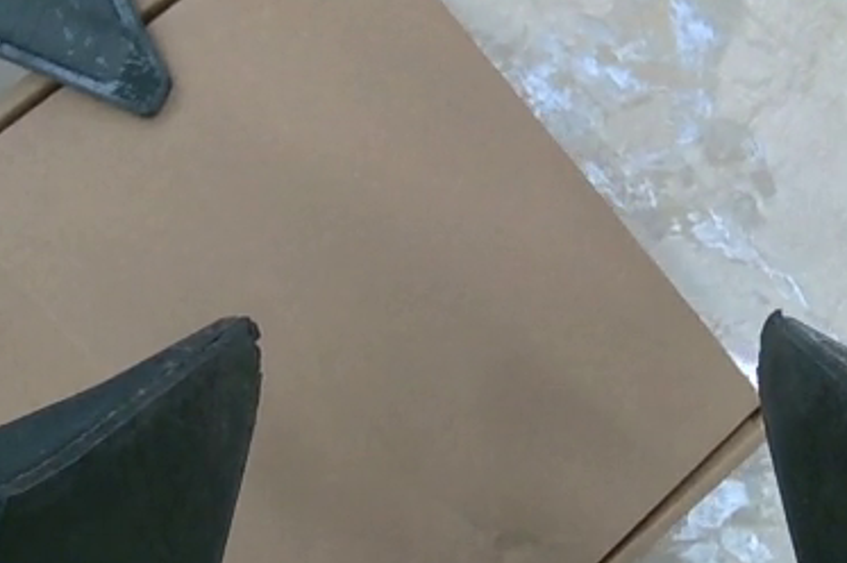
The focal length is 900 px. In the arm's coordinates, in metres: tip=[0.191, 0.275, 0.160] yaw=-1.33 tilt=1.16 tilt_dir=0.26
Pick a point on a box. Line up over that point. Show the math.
Box: pixel (498, 398)
Where the gripper would land: (523, 395)
Error right in the image ≈ -0.007 m
Error up in the image ≈ 0.000 m
Image right, in the arm's axes = (cos(yaw), sin(yaw)) = (cos(-1.33), sin(-1.33)) = (0.238, -0.971)
Image up, in the arm's axes = (-sin(yaw), cos(yaw)) = (0.971, 0.238)
Move = error right × image right + error up × image up = -0.007 × (0.238, -0.971) + 0.000 × (0.971, 0.238) = (-0.002, 0.007) m
Goal = tip + move = (0.191, 0.275) + (-0.002, 0.007) = (0.189, 0.282) m
Length of the move = √((-0.002)² + 0.007²) = 0.007 m
Already lined up (within 0.02 m)? 0.007 < 0.02, so yes
